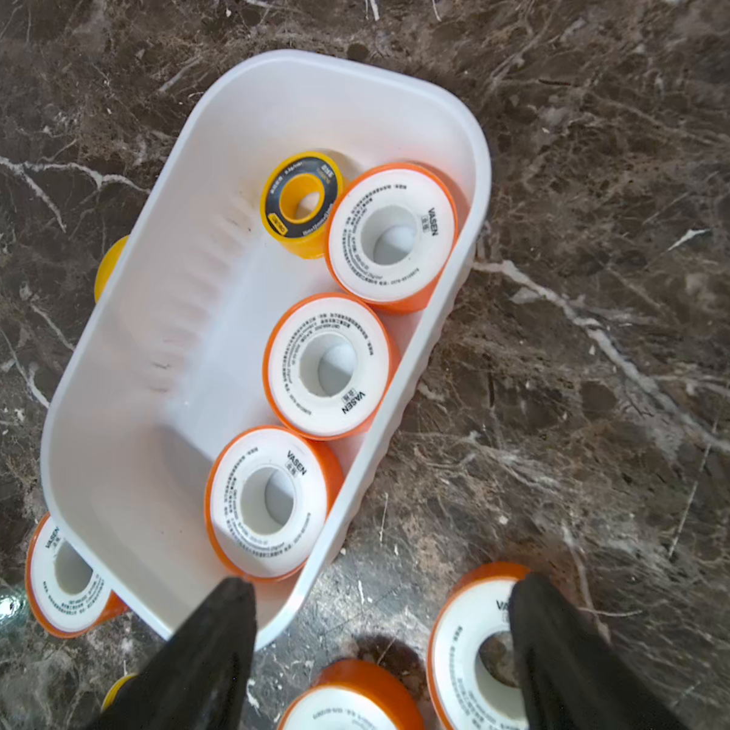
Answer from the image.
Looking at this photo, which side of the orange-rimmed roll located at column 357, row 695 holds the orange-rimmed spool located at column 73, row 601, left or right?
left
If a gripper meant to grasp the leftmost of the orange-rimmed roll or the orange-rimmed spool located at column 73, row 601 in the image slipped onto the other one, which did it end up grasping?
the orange-rimmed roll
